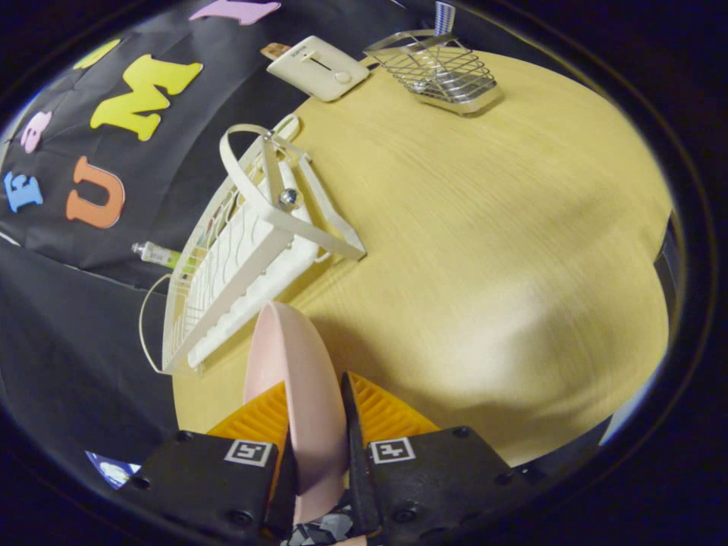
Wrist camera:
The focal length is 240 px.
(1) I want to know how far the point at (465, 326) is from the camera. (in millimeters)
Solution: About 133 millimeters from the camera.
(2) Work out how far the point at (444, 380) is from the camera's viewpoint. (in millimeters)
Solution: That's 127 millimeters.
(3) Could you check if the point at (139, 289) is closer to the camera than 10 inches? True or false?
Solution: false
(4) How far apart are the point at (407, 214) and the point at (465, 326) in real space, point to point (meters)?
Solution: Best guess: 0.108 meters.
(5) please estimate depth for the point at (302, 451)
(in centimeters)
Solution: It's about 6.2 centimeters away.
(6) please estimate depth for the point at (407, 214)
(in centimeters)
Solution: 19.0 centimeters or so.
